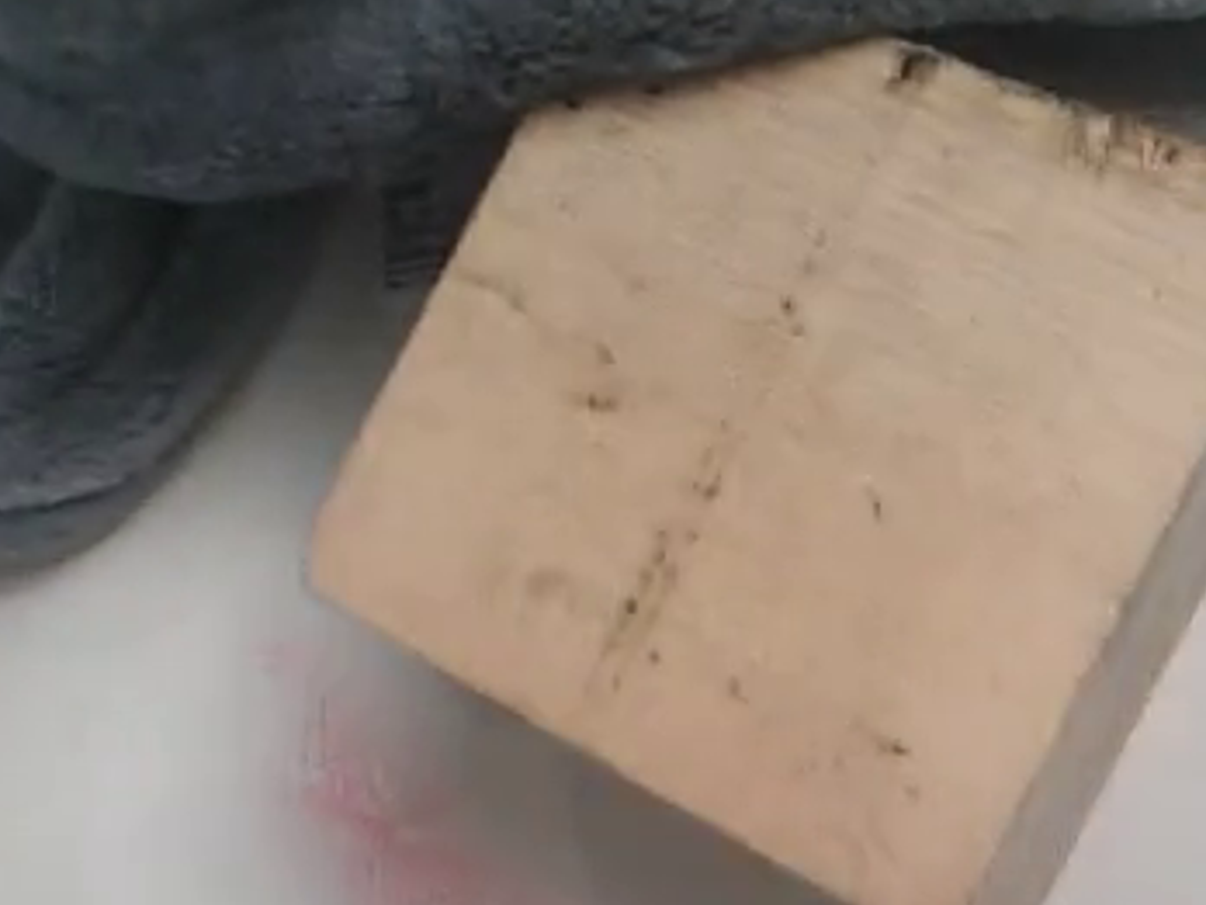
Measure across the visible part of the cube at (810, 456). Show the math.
Physical size ≈ 7.7 cm
Edges: (639, 785), (1006, 81)
Size in pixels = √((1006 − 639)² + (785 − 81)²) = 794 px
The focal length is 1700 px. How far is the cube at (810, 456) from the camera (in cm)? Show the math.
Depth = focal length × physical size ÷ size in pixels = 1700 × 7.7 ÷ 794 = 16.5 cm
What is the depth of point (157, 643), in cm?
28.2
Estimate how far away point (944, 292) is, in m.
0.165
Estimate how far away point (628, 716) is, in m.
0.167
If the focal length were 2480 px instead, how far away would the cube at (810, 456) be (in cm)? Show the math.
Depth = focal length × physical size ÷ size in pixels = 2480 × 7.7 ÷ 794 = 24.1 cm
